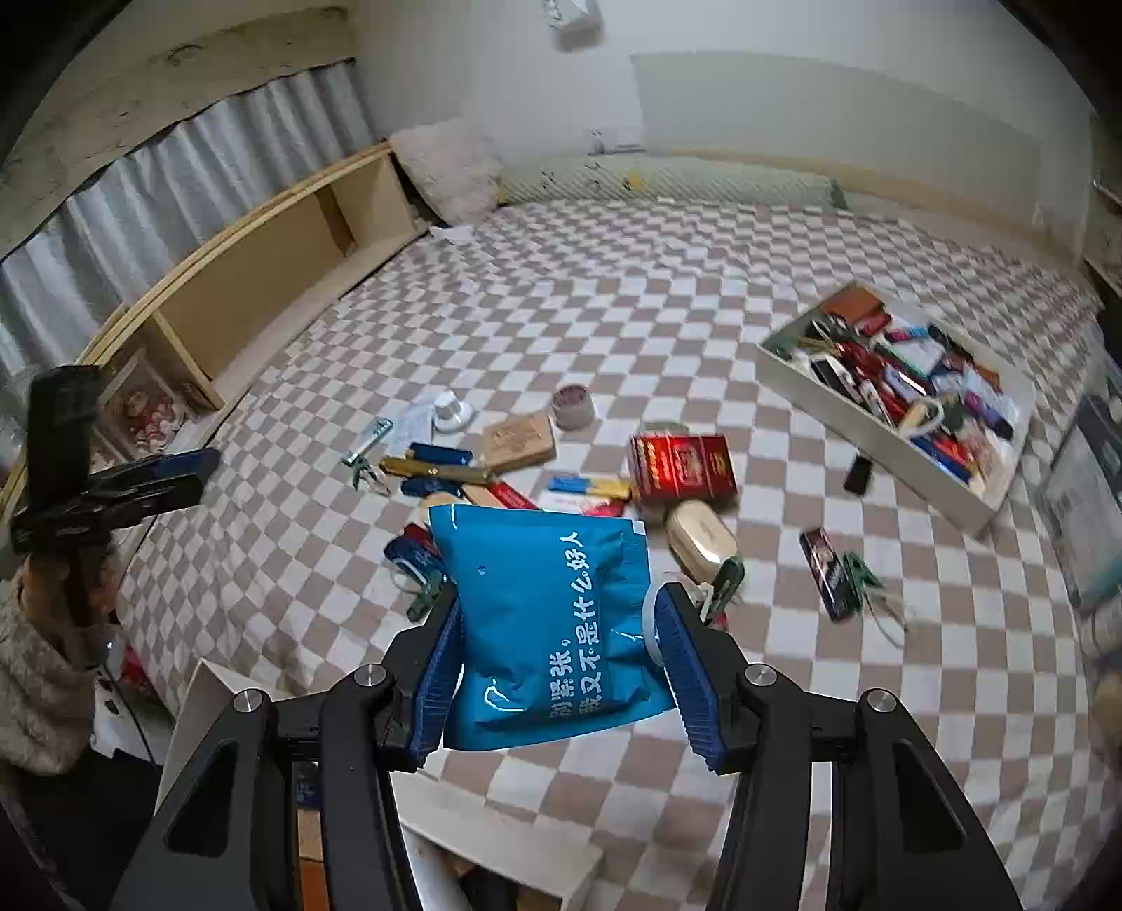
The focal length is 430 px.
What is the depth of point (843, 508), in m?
0.33
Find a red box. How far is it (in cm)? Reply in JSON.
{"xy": [672, 469], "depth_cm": 34.9}
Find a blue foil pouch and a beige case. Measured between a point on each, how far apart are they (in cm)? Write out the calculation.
Blue foil pouch: at (559, 662), depth ≈ 9.8 cm
Beige case: at (699, 536), depth ≈ 31.3 cm
Difference in the image plane ≈ 10.2 cm
Depth difference = 31.3 − 9.8 = 21.5 cm
Straight-line distance = √(difference in the image plane² + depth difference²) = √(10.2² + 21.5²) = 23.8 cm
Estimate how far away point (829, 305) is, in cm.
46.0
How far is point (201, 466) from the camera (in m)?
0.23
